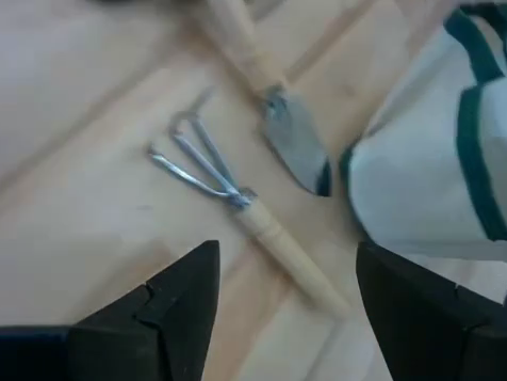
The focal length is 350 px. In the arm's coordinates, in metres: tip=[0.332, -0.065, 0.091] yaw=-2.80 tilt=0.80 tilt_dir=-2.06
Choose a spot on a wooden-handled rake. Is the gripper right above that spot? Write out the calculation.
Wooden-handled rake: pixel (232, 196)
Going straight down, the gripper lands at: (181, 254)
Gap right in the picture ≈ 0.026 m
Gap up in the picture ≈ 0.030 m
Picture right, in the arm's axes = (cos(yaw), sin(yaw)) = (cos(-2.80), sin(-2.80)) = (-0.942, -0.335)
Picture up, in the arm's axes = (-sin(yaw), cos(yaw)) = (0.335, -0.942)
Move = gap right × picture right + gap up × picture up = 0.026 × (-0.942, -0.335) + 0.030 × (0.335, -0.942) = (-0.014, -0.037) m
Goal = tip + move = (0.332, -0.065) + (-0.014, -0.037) = (0.318, -0.102) m
Distance to move = √((-0.014)² + (-0.037)²) = 0.040 m
Lined up (within 0.02 m)? 0.040 ≥ 0.02, so no
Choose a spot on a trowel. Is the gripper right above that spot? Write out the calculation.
Trowel: pixel (290, 136)
Going straight down, the gripper lands at: (181, 254)
Gap right in the picture ≈ 0.068 m
Gap up in the picture ≈ 0.074 m
Picture right, in the arm's axes = (cos(yaw), sin(yaw)) = (cos(-2.80), sin(-2.80)) = (-0.942, -0.335)
Picture up, in the arm's axes = (-sin(yaw), cos(yaw)) = (0.335, -0.942)
Move = gap right × picture right + gap up × picture up = 0.068 × (-0.942, -0.335) + 0.074 × (0.335, -0.942) = (-0.039, -0.092) m
Goal = tip + move = (0.332, -0.065) + (-0.039, -0.092) = (0.293, -0.157) m
Distance to move = √((-0.039)² + (-0.092)²) = 0.100 m
Lined up (within 0.02 m)? 0.100 ≥ 0.02, so no
